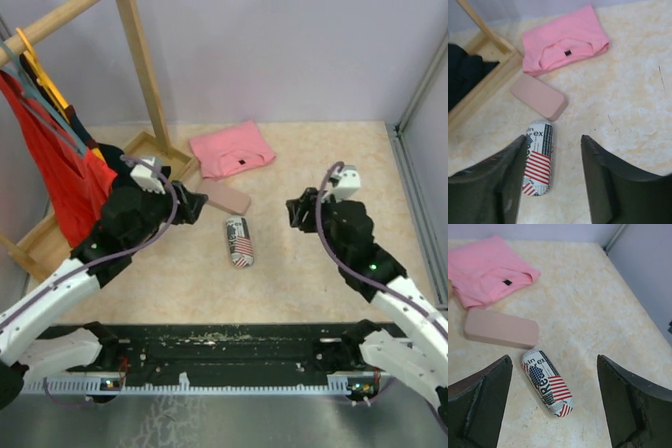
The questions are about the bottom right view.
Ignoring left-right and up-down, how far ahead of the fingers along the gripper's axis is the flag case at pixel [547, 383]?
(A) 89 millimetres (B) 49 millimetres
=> A
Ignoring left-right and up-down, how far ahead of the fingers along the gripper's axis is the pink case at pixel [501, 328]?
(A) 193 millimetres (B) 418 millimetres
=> A
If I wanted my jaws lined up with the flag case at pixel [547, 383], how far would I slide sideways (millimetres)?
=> left 15 millimetres
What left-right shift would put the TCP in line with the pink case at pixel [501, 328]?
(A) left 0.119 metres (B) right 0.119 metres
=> A
